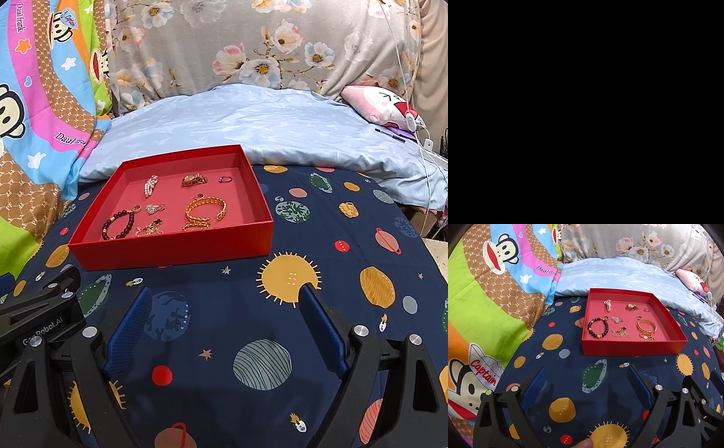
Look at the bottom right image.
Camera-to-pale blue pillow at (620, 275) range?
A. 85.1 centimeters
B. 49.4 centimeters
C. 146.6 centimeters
B

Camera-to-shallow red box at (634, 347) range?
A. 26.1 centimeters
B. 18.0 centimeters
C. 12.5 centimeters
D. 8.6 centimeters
B

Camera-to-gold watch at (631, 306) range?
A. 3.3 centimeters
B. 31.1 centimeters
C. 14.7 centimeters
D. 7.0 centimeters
B

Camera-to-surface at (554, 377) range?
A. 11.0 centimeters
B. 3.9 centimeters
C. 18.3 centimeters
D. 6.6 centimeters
C

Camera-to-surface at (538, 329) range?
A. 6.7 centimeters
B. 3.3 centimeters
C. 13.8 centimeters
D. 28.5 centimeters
D

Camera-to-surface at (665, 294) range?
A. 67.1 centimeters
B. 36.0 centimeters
B

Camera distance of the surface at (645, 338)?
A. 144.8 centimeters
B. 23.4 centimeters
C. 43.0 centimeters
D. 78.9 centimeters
B

